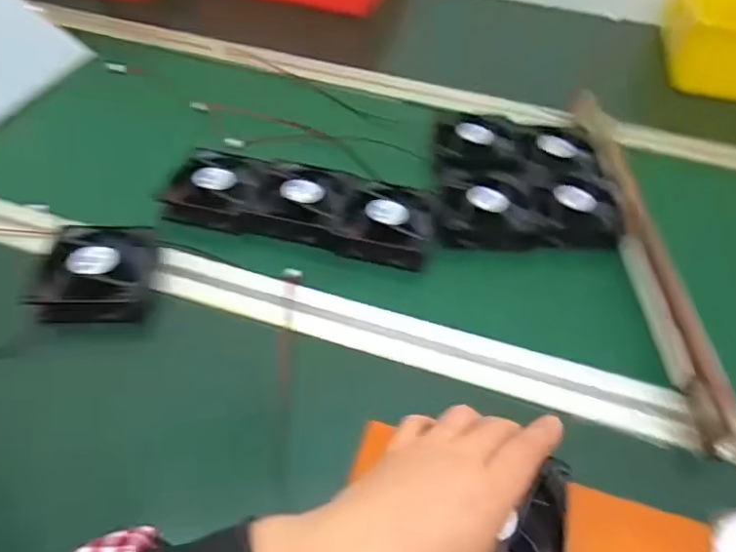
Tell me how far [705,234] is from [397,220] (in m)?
0.449

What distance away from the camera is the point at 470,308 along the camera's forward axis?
0.528m

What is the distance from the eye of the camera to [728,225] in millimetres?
671

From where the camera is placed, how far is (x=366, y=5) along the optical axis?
0.793m

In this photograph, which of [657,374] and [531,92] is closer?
[657,374]

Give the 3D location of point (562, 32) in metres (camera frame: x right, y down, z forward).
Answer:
(0.307, -0.382, 0.892)

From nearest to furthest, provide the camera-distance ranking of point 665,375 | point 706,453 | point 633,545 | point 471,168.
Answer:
point 633,545 < point 706,453 < point 665,375 < point 471,168

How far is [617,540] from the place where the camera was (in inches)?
11.86

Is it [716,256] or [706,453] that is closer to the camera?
[706,453]

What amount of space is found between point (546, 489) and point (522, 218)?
0.248 meters

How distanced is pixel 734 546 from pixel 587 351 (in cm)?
17.6

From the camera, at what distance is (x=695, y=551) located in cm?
30.2

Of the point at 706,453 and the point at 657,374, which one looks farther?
the point at 657,374

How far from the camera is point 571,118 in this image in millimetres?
610

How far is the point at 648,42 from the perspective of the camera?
2.617 feet

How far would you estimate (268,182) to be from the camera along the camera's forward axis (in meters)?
0.507

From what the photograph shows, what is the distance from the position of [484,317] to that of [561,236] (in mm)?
99

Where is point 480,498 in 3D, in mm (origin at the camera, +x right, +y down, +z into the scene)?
(51, 101, 258)

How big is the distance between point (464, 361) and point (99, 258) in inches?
11.21

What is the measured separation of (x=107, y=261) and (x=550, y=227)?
36.2cm

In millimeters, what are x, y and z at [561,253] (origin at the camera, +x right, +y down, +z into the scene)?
(168, -20, 495)

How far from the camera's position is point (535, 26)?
0.916m

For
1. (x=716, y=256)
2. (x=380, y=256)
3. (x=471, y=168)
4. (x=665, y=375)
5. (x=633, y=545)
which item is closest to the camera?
(x=633, y=545)
